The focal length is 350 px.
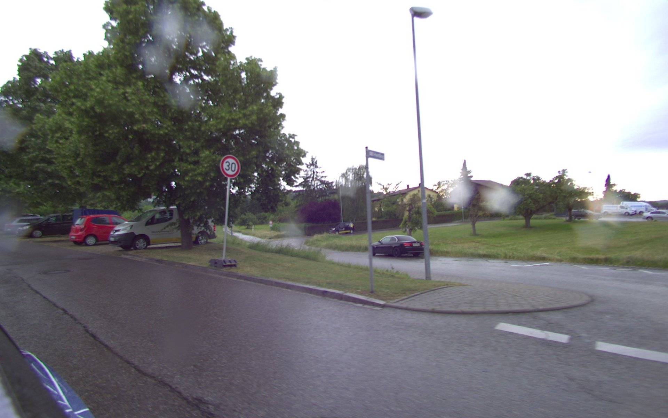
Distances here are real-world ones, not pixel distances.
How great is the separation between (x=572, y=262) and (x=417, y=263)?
6512 mm

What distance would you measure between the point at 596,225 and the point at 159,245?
168 ft

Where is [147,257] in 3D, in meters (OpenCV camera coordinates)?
(-6.31, 1.67, 12.07)

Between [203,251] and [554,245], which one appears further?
[554,245]

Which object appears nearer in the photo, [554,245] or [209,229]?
[209,229]

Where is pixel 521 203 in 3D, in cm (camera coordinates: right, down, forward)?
(2381, -48, 4301)

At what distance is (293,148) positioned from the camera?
1321cm

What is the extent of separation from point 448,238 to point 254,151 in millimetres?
33502

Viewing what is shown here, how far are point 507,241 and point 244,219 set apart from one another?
30887 millimetres

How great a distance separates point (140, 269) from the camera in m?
9.70

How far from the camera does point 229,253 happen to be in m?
13.4

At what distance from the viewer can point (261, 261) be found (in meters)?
10.8

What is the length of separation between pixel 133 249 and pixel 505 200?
43228 mm

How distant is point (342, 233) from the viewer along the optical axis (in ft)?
180

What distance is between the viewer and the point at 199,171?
33.6 feet

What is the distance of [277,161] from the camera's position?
12.4 m

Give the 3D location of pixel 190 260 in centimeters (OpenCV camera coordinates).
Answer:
(-444, 162, 1114)

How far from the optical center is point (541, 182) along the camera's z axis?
149 feet

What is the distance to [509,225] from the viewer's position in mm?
51531

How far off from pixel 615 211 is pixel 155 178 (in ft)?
261

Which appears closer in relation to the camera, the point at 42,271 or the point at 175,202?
the point at 42,271

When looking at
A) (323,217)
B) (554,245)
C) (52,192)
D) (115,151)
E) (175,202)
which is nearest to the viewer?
(115,151)

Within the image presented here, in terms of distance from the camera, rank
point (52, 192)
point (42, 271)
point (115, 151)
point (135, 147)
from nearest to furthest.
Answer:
point (42, 271) → point (115, 151) → point (135, 147) → point (52, 192)
